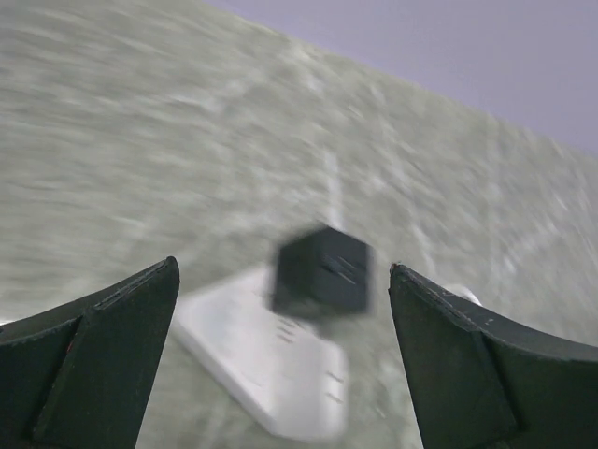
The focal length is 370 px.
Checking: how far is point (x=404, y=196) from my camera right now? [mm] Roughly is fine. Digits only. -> 456
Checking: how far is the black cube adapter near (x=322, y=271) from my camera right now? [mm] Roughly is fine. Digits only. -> 259
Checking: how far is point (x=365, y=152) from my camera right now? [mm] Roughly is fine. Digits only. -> 458
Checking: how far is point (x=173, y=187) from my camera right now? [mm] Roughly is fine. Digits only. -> 341
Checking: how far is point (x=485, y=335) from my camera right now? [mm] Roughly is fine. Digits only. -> 78
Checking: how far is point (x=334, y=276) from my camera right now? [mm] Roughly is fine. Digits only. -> 263
